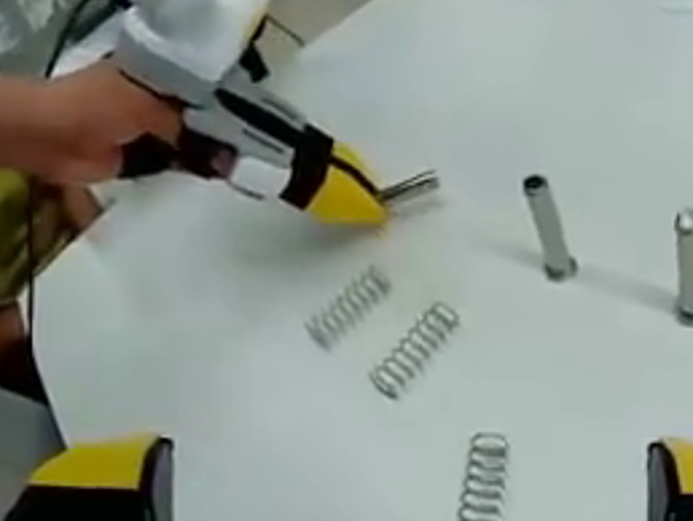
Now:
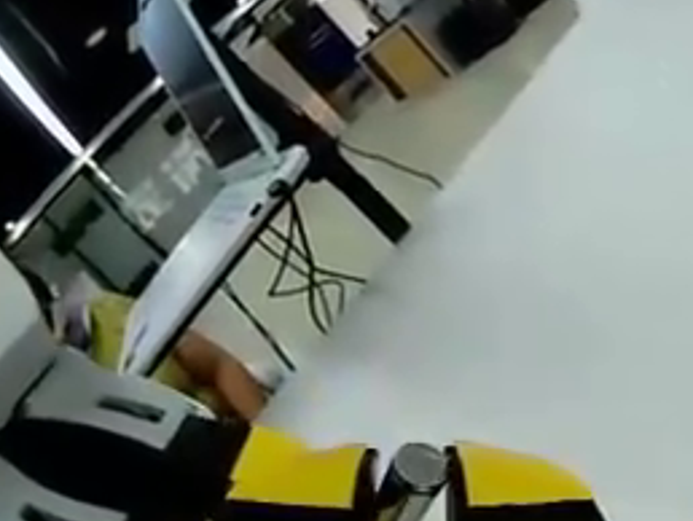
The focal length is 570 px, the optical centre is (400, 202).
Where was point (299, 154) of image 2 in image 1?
out of view
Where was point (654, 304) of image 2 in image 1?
[456, 130]
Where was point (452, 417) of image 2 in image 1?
hidden
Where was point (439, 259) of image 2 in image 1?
[298, 93]
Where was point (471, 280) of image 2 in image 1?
[323, 108]
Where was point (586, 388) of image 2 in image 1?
[400, 171]
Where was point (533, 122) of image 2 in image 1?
[396, 11]
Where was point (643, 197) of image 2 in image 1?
[466, 71]
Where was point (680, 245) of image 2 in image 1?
[483, 101]
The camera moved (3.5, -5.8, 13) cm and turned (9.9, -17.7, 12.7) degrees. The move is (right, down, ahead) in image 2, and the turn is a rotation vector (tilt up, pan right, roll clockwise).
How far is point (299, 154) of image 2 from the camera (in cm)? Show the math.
Match in image 1: out of view, so can't triangulate
Depth ≈ 47.9 cm
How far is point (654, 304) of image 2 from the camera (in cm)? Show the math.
Match in image 1: (456, 130)
Lens distortion: too large to triangulate
Depth ≈ 26.9 cm
